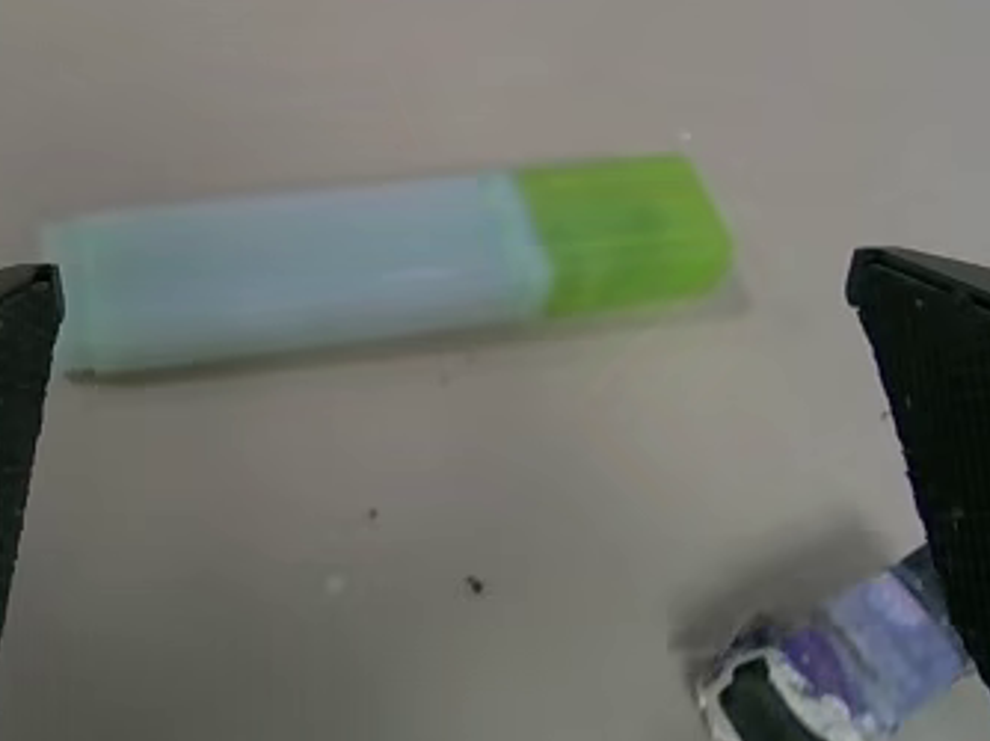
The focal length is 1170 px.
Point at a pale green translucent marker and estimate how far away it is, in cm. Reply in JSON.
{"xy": [220, 280], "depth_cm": 17.3}
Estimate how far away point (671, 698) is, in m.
0.16
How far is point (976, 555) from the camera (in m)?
0.08
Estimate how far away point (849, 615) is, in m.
0.15
